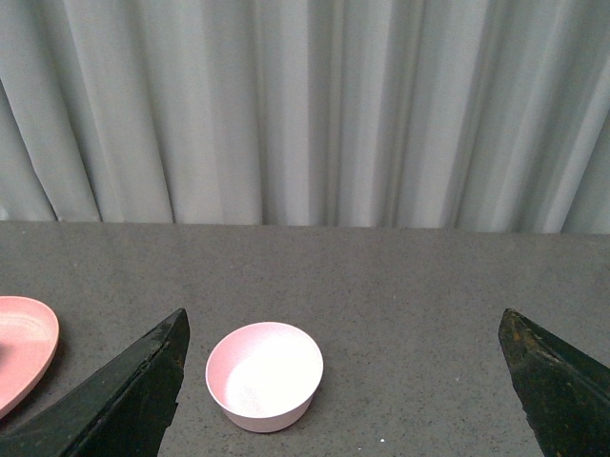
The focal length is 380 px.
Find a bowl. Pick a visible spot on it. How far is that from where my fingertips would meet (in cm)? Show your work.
Where the fingertips would meet: at (335, 318), depth ≈ 10.0 cm
Bowl: at (264, 373), depth ≈ 43.8 cm
Forward = object depth - fingertip depth = 43.8 - 10.0 = 33.8 cm
Right of the fingertips ≈ -5.5 cm
Down from the fingertips ≈ 14.0 cm
Straight-line distance = √(forward² + right² + down²) = √(33.8² + (-5.5)² + 14.0²) = 37.0 cm
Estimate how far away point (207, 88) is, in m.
0.604
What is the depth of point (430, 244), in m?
0.688
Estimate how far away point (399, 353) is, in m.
0.466
